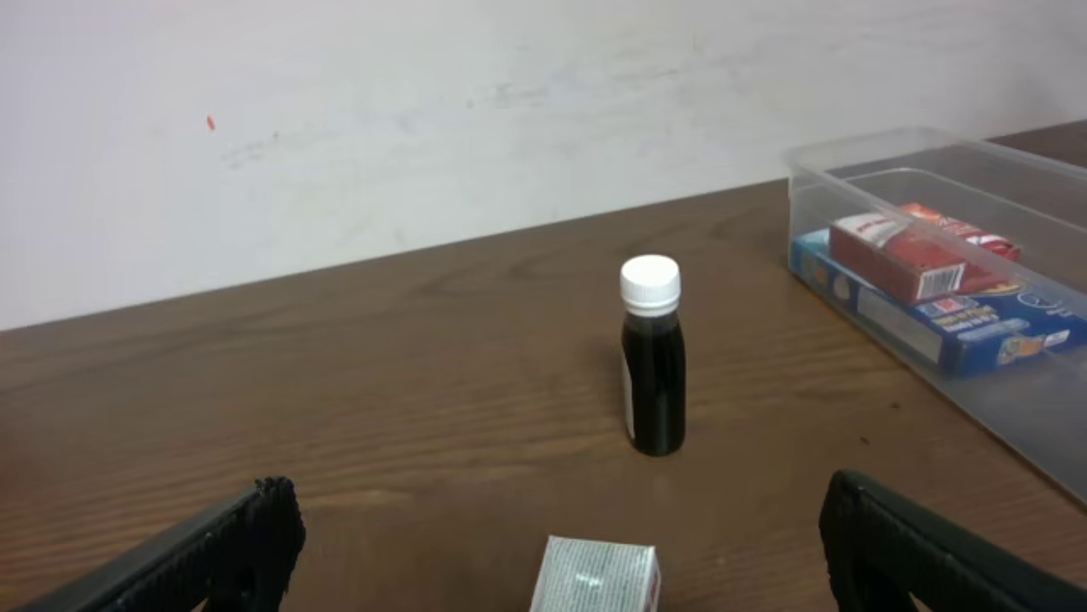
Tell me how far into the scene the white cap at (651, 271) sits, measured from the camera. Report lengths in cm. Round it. Approximately 28 centimeters
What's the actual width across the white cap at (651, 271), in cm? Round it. Approximately 3 centimeters
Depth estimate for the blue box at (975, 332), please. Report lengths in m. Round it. Approximately 0.29 meters
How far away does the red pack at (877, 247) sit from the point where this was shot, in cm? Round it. Approximately 36 centimeters
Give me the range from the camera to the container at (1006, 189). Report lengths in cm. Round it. Approximately 38 centimeters
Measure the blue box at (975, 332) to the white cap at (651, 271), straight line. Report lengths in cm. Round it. Approximately 18 centimeters
